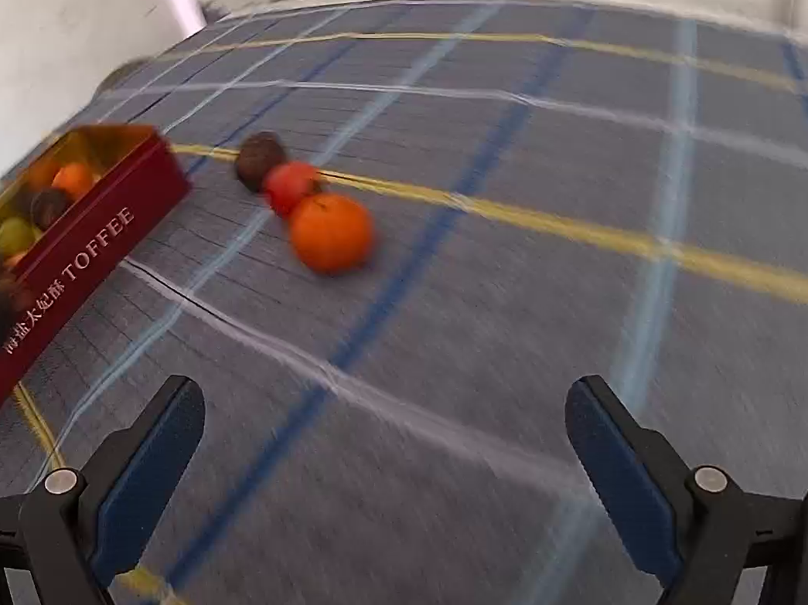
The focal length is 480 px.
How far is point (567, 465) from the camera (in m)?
0.133
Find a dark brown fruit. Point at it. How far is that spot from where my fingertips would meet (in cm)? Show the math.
Where the fingertips would meet: at (388, 379), depth ≈ 12.9 cm
Dark brown fruit: at (260, 153), depth ≈ 27.7 cm
Forward = object depth − fingertip depth = 27.7 − 12.9 = 14.8 cm
Right of the fingertips ≈ -7.6 cm
Down from the fingertips ≈ -9.4 cm
Straight-line distance = √(forward² + right² + down²) = √(14.8² + (-7.6)² + (-9.4)²) = 19.1 cm
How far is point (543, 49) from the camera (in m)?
0.348
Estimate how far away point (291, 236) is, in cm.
21.6
